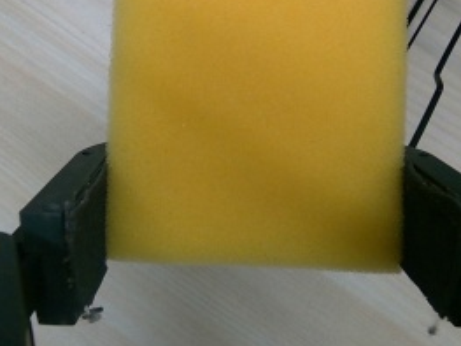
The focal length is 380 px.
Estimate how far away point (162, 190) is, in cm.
8.4
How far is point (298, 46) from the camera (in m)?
0.083
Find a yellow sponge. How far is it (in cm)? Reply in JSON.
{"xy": [260, 50], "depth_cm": 8.4}
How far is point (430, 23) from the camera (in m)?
0.272
